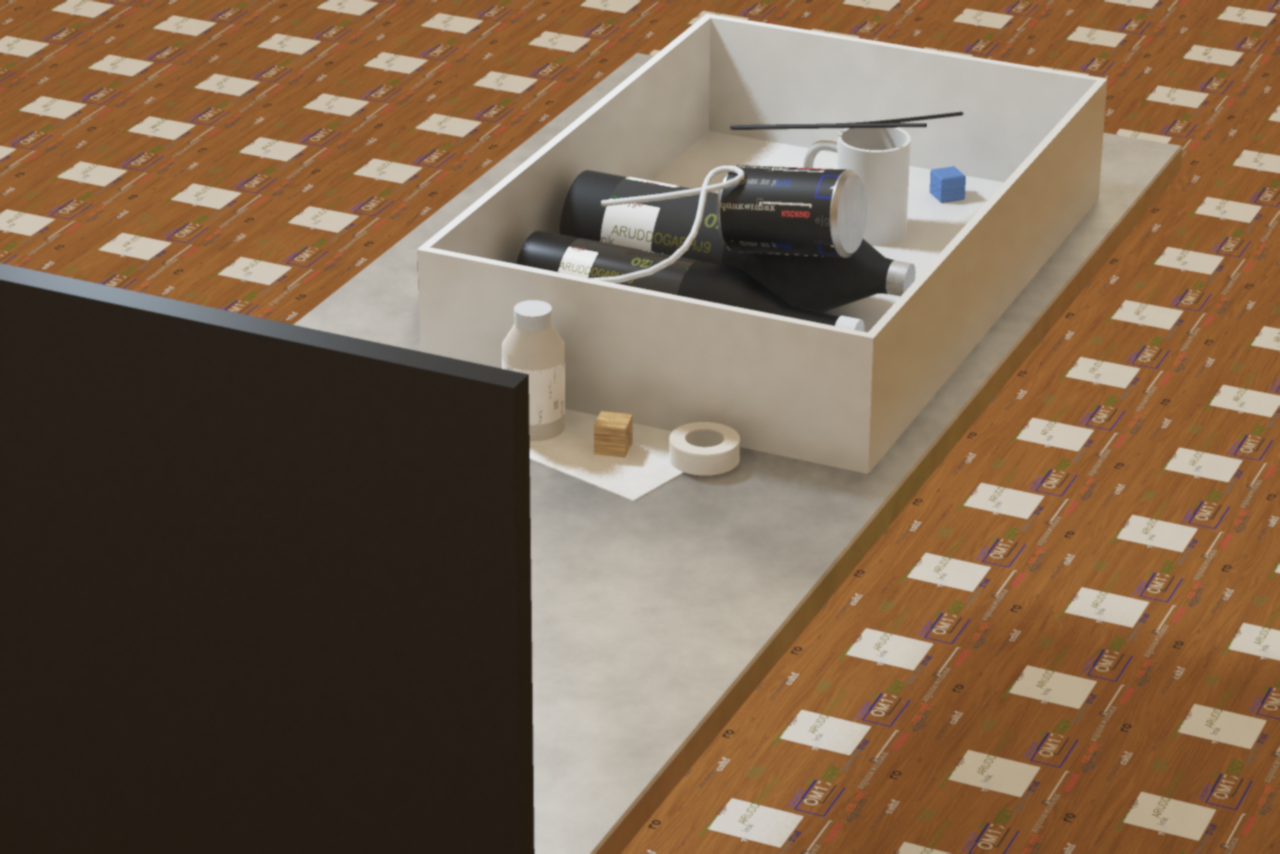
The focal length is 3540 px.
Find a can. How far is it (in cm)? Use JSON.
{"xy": [793, 211], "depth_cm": 294.5}
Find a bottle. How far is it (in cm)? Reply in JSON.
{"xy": [542, 363], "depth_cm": 282.8}
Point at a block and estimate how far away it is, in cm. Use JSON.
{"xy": [947, 184], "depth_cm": 327.5}
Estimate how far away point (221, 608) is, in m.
2.214
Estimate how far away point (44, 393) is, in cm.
220.1
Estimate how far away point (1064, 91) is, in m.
3.261
